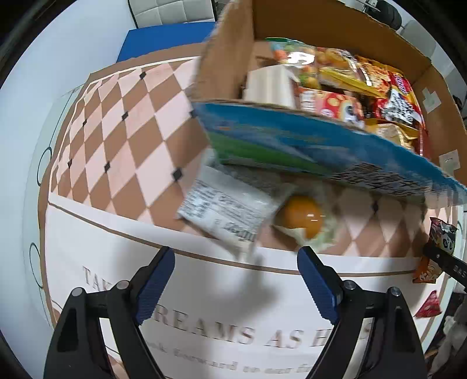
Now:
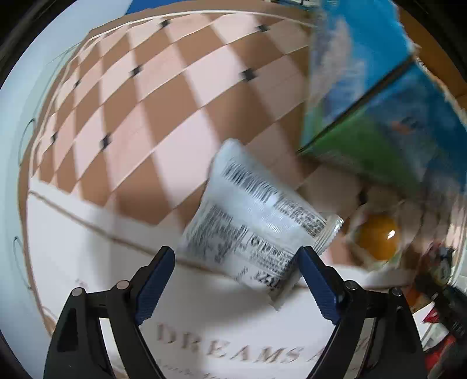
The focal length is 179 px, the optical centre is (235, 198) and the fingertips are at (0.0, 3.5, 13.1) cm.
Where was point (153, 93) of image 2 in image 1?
[136, 132]
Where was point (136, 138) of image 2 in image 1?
[126, 164]
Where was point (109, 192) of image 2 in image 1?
[109, 200]
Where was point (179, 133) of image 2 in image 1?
[150, 159]
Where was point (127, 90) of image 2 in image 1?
[120, 130]
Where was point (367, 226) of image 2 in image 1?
[286, 208]
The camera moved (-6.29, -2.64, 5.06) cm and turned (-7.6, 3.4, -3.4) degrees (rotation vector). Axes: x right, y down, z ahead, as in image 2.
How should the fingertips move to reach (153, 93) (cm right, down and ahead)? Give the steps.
In image 1: (136, 132)
Lens distortion: too large to triangulate
Depth by eye ≈ 12.2 cm
Right of the camera ≈ -7.0 cm
Down from the camera ≈ -9.0 cm
Offset = (right, down, depth) - fingertips = (-7.0, -9.0, 12.2) - (0.0, 3.5, 13.1) = (-7.0, -12.5, -0.9) cm
Would closing now pinch that exact spot? no
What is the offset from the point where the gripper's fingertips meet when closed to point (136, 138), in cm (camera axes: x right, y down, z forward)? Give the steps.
In image 1: (126, 164)
Lens distortion: too large to triangulate
Depth by eye ≈ 12.3 cm
Right of the camera ≈ -8.0 cm
Down from the camera ≈ -4.9 cm
Offset = (right, down, depth) - fingertips = (-8.0, -4.9, 12.3) - (0.0, 3.5, 13.1) = (-8.0, -8.4, -0.8) cm
Would closing now pinch that exact spot? no
